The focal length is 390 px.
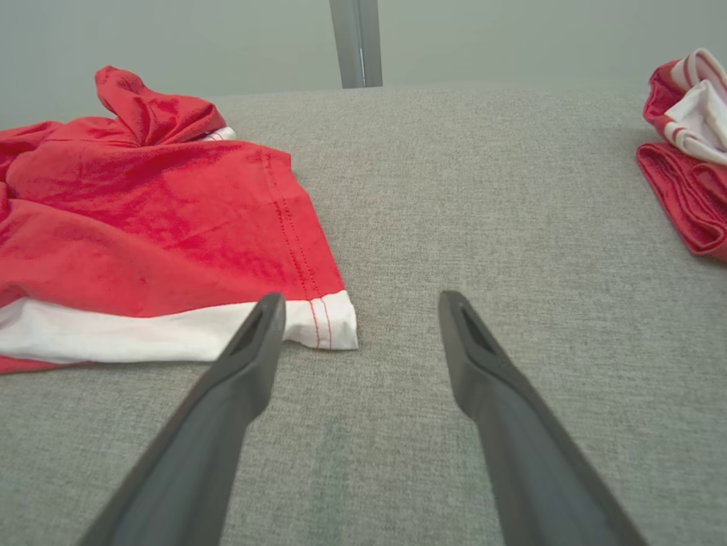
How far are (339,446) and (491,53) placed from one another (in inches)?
23.47

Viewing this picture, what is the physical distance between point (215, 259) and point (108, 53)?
0.689m

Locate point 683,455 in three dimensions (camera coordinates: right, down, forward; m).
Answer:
(0.103, 0.058, 0.124)

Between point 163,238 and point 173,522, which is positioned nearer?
point 173,522

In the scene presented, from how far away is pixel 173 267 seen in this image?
174 millimetres

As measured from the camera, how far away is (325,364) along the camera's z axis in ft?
0.507

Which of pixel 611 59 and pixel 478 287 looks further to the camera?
pixel 611 59

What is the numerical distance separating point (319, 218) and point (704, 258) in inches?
7.11

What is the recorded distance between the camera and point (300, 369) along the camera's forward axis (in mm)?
154

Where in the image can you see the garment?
[121, 212]

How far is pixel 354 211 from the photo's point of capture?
0.692ft

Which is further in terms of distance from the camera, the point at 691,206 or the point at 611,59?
the point at 611,59

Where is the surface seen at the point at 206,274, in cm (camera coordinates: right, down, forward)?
(-7.2, 0.1, 17.4)

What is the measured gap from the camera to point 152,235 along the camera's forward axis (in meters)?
0.202

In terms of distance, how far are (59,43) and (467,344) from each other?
34.56 inches

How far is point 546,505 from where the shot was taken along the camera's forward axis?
59 mm

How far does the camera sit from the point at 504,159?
235 mm

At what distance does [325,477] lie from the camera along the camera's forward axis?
130 mm
